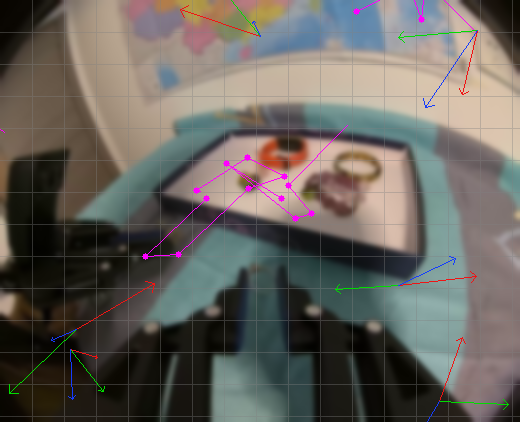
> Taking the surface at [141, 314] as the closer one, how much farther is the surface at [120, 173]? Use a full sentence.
Compared with the surface at [141, 314], the surface at [120, 173] is farther from the lens by 100.8 cm.
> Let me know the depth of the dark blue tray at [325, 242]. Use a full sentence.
The dark blue tray at [325, 242] has a depth from the camera of 13.6 cm.
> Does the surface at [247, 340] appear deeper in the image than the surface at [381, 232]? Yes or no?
No.
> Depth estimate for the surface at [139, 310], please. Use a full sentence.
In camera coordinates, the surface at [139, 310] has a depth of 15.1 cm.
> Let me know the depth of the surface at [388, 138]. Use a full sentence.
The surface at [388, 138] has a depth from the camera of 27.3 cm.
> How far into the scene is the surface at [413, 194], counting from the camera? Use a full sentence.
Measured from the camera, the surface at [413, 194] is 16.0 cm away.
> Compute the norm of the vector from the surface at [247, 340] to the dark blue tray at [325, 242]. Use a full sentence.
The distance of the surface at [247, 340] from the dark blue tray at [325, 242] is about 8.8 cm.
